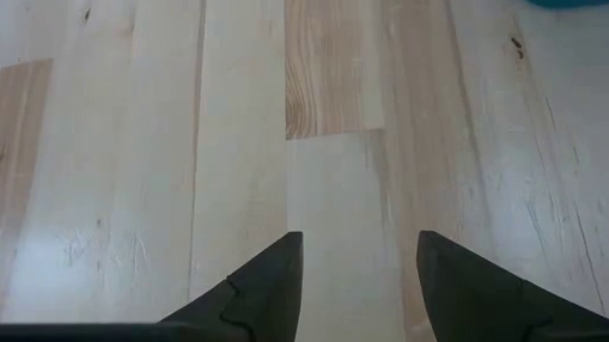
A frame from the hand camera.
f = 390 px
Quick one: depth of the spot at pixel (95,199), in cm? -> The depth is 19.3 centimetres.
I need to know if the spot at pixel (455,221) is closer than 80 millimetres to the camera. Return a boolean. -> false
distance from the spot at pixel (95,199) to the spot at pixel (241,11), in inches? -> approx 4.7 inches
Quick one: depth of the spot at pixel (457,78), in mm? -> Around 162 millimetres.
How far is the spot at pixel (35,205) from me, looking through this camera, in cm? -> Its depth is about 20.2 centimetres.
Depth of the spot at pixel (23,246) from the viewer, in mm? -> Maybe 196 millimetres.
